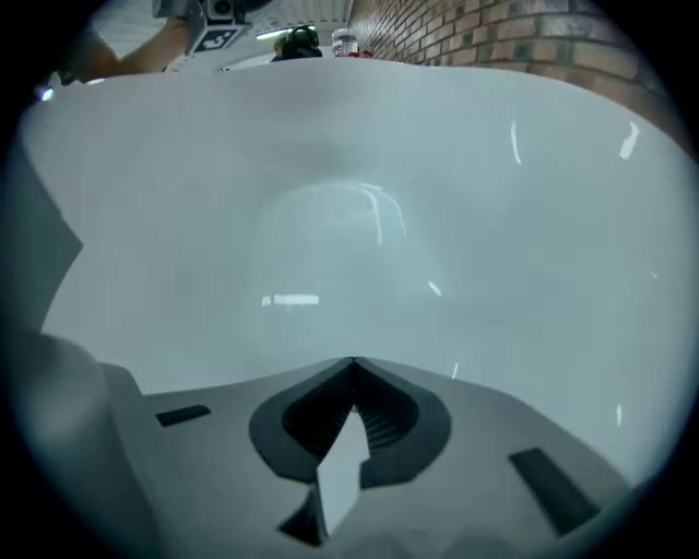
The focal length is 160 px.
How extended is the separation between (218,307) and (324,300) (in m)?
0.293

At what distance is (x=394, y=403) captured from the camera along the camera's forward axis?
6.4 cm

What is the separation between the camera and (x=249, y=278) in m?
0.408

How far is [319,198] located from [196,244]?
37.3 centimetres

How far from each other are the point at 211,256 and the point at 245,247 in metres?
0.098

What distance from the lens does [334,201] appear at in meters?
0.452

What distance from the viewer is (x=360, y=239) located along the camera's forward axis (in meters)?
0.440

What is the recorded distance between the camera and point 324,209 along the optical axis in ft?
1.473

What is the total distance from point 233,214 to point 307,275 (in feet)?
0.911

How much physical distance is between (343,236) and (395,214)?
0.165m

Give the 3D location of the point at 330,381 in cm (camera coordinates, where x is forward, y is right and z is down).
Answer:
(7.8, -1.0, 5.5)

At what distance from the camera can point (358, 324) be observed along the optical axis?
1.299 ft

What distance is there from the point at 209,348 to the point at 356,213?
564mm

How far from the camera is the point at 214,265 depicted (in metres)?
0.375

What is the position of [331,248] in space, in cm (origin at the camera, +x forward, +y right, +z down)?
(43.5, -4.5, -7.8)

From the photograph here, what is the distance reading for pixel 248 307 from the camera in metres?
0.397

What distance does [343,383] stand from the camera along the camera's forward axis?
0.293 feet

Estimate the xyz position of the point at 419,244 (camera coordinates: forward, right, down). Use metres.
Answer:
(0.427, 0.197, -0.092)
